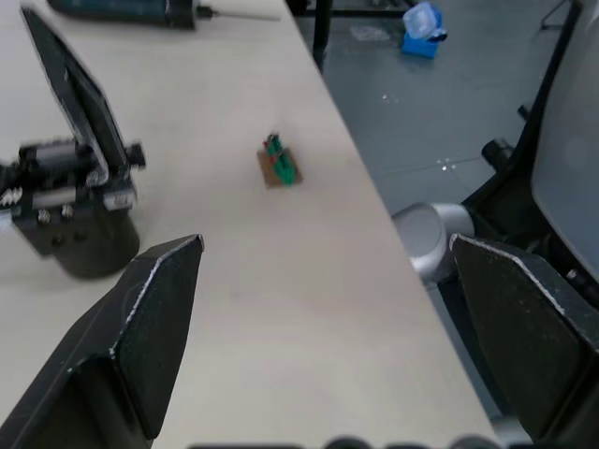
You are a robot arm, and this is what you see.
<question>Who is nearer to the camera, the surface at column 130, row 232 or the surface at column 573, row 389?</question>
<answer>surface at column 573, row 389</answer>
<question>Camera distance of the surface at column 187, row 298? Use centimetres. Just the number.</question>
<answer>8.8</answer>
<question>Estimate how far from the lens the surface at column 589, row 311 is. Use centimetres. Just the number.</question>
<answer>6.3</answer>
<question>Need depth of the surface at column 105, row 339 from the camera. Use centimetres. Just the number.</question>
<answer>5.9</answer>
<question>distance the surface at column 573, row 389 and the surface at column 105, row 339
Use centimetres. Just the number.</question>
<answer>7.8</answer>
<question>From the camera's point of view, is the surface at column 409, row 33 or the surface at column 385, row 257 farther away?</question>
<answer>surface at column 409, row 33</answer>
